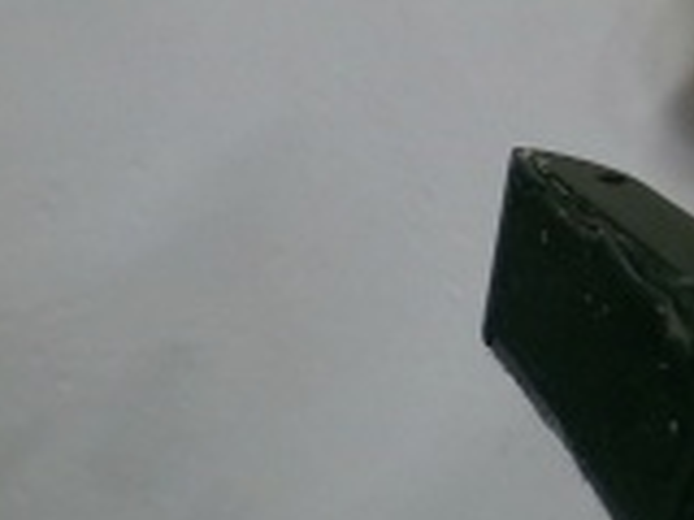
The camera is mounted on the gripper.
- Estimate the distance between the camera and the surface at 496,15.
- approx. 21.2 cm
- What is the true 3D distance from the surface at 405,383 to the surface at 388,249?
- approx. 2.6 cm
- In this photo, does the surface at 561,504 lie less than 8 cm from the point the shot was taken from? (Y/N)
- N
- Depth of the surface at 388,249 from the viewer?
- approx. 17.9 cm
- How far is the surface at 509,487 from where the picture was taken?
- approx. 16.7 cm
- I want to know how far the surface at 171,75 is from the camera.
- approx. 18.1 cm
